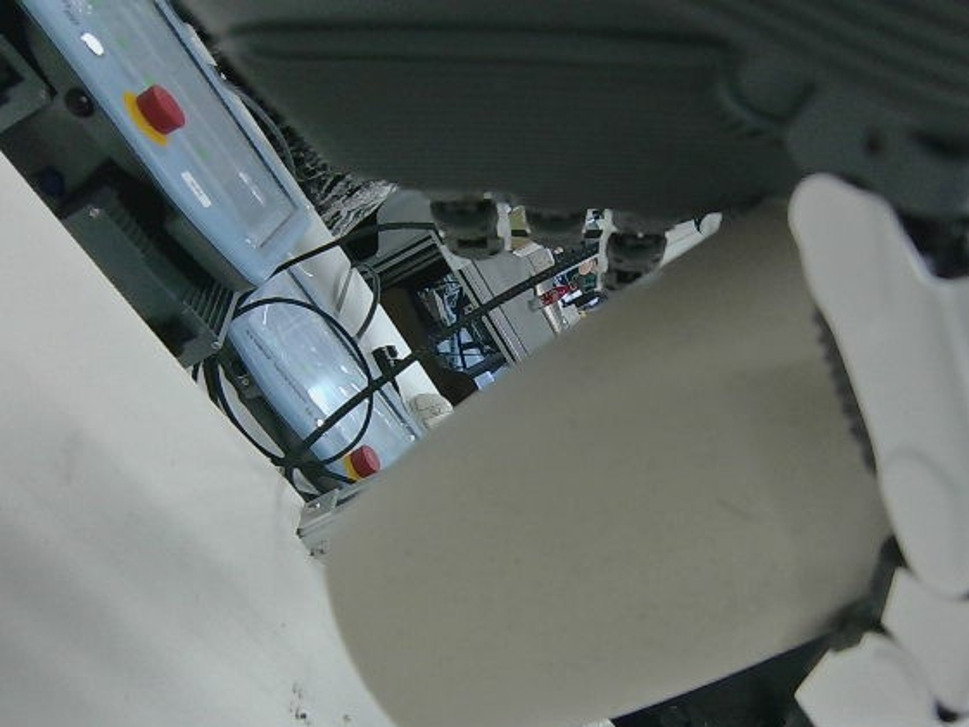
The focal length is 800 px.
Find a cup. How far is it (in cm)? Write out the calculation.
Position in the image: (605, 553)
Edge pixels: (533, 357), (676, 694)
Span in the image = sqrt((676 - 533)^2 + (694 - 357)^2) = 366 px
True span ≈ 5.4 cm
Depth = focal length * true span / span in the image = 800 * 5.4 / 366 = 11.8 cm
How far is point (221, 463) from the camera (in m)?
0.445
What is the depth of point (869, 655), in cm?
9.9
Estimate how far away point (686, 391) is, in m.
0.106
